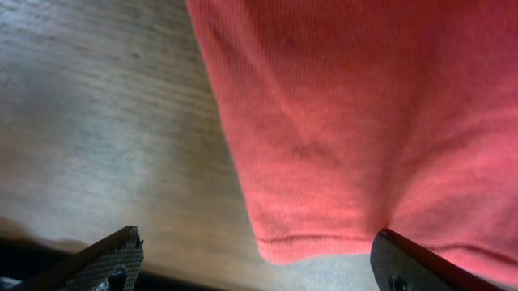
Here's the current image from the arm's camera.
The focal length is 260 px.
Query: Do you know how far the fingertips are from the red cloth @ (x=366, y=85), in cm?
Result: 6.4 centimetres
